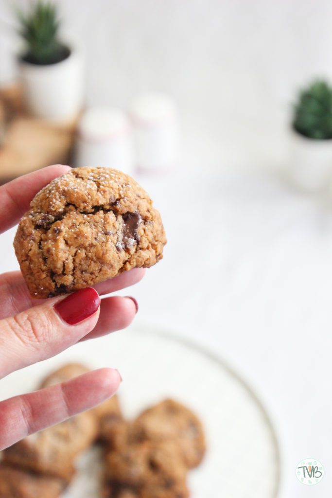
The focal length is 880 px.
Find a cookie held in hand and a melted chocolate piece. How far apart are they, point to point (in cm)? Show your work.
Cookie held in hand: at (87, 232), depth ≈ 31.7 cm
Melted chocolate piece: at (131, 229), depth ≈ 32.6 cm
Offset in the image plane ≈ 1.5 cm
Depth offset = 32.6 − 31.7 = 0.9 cm
Distance = √(offset in the image plane² + depth offset²) = √(1.5² + 0.9²) = 1.7 cm
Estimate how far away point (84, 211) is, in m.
0.32
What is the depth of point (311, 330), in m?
0.48
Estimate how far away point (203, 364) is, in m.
0.45
